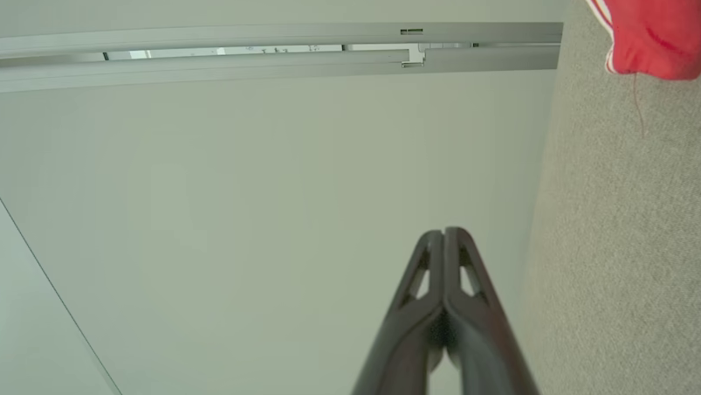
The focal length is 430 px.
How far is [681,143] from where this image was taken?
0.182 meters

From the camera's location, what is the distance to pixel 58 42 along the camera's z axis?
63.9cm

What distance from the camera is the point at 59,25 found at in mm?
634

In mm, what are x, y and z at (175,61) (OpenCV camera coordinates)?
(-235, -186, 638)

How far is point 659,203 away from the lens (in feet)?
0.652

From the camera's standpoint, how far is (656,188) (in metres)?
0.202

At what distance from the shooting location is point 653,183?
0.673 ft

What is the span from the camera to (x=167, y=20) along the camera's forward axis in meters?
0.616

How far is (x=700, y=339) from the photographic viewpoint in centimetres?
16.7

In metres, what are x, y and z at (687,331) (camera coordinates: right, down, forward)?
(0.159, 0.064, 0.177)

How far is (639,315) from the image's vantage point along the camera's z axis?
0.219m
